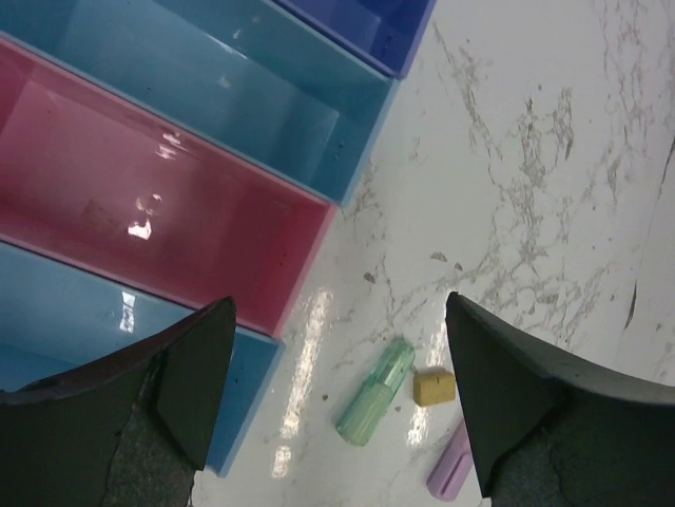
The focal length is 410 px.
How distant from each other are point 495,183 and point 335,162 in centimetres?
15.9

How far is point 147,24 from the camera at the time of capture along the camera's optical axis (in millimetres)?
238

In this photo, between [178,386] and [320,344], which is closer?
[178,386]

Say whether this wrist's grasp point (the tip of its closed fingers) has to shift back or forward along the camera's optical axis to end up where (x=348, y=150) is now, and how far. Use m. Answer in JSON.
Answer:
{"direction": "forward", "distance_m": 0.087}

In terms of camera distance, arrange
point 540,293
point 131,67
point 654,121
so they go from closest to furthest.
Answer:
point 131,67 → point 540,293 → point 654,121

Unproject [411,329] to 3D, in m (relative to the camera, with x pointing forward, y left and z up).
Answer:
(0.326, -0.054, -0.058)

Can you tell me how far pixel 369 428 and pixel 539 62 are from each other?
1.079ft

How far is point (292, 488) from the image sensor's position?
30.3cm

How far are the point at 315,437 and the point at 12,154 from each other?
0.26 m

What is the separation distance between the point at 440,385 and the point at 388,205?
147 millimetres

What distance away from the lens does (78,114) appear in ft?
0.75

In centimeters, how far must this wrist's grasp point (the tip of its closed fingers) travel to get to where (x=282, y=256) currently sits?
10.8

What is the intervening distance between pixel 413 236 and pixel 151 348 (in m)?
0.25

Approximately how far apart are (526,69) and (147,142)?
300 mm

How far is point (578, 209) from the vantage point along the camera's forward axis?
37.9cm

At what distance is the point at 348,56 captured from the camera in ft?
0.69

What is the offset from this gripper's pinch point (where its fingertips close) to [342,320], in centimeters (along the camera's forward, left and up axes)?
(15.5, -0.1, -2.9)

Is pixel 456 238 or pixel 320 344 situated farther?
pixel 456 238

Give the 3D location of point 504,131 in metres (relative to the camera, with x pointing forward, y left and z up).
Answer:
(0.340, -0.133, 0.102)

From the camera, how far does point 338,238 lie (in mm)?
296

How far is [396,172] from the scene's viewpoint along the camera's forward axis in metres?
0.31

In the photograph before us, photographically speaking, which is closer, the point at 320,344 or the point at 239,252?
the point at 239,252

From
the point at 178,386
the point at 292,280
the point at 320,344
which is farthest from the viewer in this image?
the point at 320,344

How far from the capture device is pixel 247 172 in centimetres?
21.3

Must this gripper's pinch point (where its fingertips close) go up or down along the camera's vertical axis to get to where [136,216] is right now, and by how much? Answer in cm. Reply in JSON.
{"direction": "up", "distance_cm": 4.2}

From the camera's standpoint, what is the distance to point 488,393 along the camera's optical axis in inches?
4.18

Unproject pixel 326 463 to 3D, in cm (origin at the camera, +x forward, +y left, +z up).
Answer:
(31.1, 1.3, -15.7)
